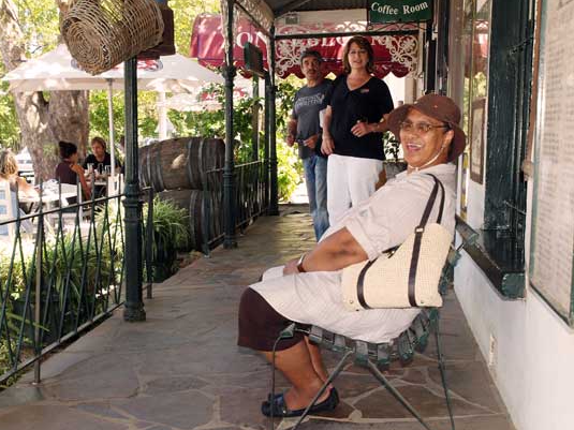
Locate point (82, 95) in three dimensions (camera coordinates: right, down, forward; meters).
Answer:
(-4.01, -2.33, 14.13)

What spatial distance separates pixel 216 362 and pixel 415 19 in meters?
4.61

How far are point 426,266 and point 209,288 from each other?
12.0 ft

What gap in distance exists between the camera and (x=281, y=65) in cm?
1138

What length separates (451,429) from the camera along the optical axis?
129 inches

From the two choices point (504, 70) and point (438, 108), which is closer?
point (438, 108)

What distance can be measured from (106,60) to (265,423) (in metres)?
2.03

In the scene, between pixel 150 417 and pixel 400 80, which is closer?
pixel 150 417

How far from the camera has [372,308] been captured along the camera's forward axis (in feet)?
9.79

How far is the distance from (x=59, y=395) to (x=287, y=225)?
679cm

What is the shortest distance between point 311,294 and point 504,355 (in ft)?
3.68

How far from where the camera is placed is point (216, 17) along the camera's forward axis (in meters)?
14.4

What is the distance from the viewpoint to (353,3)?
38.8ft

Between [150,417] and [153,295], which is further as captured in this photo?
[153,295]

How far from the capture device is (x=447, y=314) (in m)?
5.26

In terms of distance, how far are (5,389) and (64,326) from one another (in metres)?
1.82

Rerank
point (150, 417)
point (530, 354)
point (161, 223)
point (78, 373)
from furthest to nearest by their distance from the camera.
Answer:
point (161, 223), point (78, 373), point (150, 417), point (530, 354)

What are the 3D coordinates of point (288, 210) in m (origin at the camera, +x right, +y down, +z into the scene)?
(0.02, -0.07, 12.45)

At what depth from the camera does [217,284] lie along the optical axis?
6.45 meters

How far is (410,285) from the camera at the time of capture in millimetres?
2881

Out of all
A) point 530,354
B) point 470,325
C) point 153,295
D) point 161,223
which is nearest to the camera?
point 530,354

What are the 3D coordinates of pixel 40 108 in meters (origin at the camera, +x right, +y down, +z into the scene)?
(-4.79, -2.06, 14.03)

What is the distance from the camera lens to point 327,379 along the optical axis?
3361 mm
